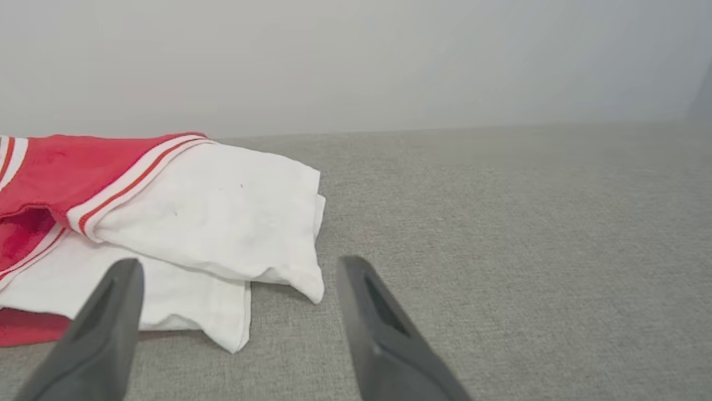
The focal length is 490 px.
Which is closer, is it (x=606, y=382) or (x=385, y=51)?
(x=606, y=382)

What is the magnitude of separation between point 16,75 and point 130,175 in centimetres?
41.3

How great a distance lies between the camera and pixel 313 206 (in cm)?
29.7

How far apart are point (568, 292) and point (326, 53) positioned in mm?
431

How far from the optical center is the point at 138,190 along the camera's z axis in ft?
0.843

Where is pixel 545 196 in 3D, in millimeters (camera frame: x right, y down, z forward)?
(127, -3, 372)

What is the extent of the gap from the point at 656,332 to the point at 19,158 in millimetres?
368

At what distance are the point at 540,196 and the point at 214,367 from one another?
0.253m

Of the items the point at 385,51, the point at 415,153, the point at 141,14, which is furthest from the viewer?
the point at 385,51

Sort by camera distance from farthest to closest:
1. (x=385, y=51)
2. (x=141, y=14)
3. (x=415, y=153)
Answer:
(x=385, y=51), (x=141, y=14), (x=415, y=153)

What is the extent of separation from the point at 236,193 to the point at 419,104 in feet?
1.502

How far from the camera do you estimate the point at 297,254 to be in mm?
276

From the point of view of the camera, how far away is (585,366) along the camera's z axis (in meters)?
0.253

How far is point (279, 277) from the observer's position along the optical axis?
0.259 meters

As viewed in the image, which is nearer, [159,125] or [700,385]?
[700,385]

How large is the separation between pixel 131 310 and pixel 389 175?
308 mm

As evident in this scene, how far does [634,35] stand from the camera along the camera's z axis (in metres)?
0.725

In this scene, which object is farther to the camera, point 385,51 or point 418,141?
point 385,51

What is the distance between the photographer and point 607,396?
0.794ft

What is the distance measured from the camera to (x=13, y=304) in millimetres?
205

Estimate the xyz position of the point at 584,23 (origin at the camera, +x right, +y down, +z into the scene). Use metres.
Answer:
(0.288, -0.229, 0.695)

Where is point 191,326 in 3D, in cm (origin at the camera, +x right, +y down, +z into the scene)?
(-8.0, 6.2, 23.1)

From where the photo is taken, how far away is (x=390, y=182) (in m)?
0.375
